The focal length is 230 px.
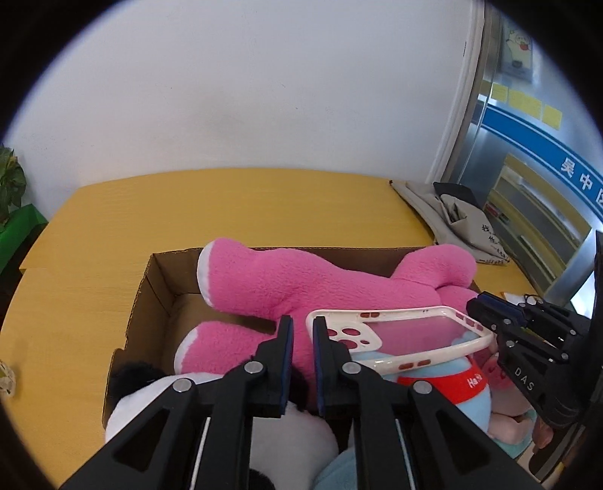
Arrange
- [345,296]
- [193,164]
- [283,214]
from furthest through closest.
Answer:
[193,164] → [283,214] → [345,296]

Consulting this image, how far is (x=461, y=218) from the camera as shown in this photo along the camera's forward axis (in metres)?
0.514

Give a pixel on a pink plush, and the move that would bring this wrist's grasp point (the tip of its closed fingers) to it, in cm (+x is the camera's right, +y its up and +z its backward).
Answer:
(283, 279), offset (-1.7, 1.6, -6.9)

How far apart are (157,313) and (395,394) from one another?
0.274m

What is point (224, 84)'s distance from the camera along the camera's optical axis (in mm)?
444

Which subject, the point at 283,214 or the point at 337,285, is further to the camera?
the point at 283,214

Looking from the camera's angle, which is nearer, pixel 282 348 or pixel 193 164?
pixel 282 348

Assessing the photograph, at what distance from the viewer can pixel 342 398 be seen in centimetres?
6.3

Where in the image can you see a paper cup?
(6, 377)

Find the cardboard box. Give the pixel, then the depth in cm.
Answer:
[151,287], 22.9 cm

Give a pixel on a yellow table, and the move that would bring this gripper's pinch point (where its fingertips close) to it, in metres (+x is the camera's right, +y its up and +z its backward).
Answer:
[226,211], offset (-0.161, 0.133, -0.334)

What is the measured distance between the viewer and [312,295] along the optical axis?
0.198 meters

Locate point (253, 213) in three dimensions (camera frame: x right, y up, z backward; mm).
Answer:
(-103, 92, -469)

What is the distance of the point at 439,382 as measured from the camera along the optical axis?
0.323 ft

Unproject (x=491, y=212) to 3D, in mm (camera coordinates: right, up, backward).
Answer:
(666, 159, -599)

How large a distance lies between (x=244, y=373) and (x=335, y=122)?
67.1 cm

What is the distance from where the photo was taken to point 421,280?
224 millimetres

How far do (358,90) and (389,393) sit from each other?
690 mm

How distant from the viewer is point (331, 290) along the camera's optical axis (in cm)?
19.9

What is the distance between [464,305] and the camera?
0.640 ft

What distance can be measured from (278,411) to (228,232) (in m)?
0.390

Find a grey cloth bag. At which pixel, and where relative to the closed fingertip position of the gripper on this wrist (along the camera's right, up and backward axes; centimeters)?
[460, 226], offset (40.7, 11.5, -35.9)
